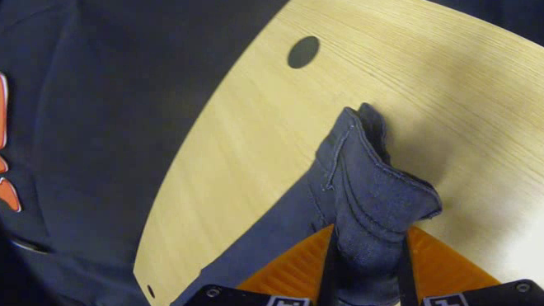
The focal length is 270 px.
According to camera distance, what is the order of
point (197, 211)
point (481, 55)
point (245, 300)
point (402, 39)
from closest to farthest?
1. point (245, 300)
2. point (481, 55)
3. point (402, 39)
4. point (197, 211)

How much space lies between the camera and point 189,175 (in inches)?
17.68

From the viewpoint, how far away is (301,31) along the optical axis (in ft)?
1.128

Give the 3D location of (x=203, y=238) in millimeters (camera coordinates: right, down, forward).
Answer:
(-117, 151, 390)

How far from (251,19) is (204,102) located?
18.0 centimetres

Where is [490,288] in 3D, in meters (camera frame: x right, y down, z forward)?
(0.065, 0.058, 0.055)

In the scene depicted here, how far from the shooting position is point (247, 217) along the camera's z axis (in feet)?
1.058

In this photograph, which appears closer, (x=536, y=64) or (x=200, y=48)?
(x=536, y=64)

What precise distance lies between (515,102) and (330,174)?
182 mm

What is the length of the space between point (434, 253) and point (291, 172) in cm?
20.1

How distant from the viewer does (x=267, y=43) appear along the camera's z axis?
15.13 inches

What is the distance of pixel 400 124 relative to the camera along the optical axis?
0.705ft

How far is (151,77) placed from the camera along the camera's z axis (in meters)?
0.361

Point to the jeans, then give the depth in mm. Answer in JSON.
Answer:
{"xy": [361, 186], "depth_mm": 156}

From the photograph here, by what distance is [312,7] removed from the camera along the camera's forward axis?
34.4 centimetres

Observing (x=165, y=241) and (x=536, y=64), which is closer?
(x=536, y=64)

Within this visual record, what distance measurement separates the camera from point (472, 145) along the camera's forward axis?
0.541 feet

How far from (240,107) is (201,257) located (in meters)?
0.274
